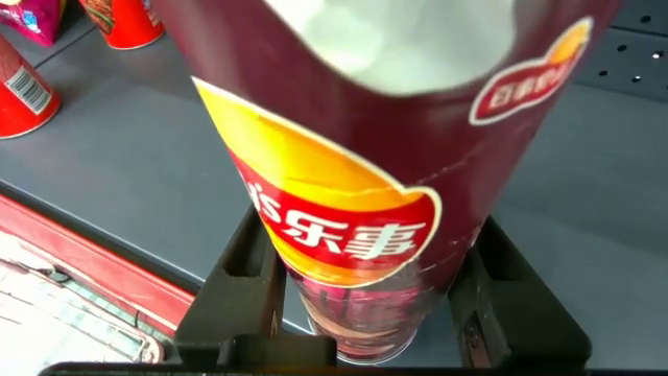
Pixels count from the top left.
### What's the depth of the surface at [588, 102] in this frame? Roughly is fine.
About 28 cm.

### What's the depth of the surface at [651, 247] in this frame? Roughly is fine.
About 21 cm.

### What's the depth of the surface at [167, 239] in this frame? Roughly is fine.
About 22 cm.

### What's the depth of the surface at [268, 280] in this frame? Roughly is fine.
About 8 cm.

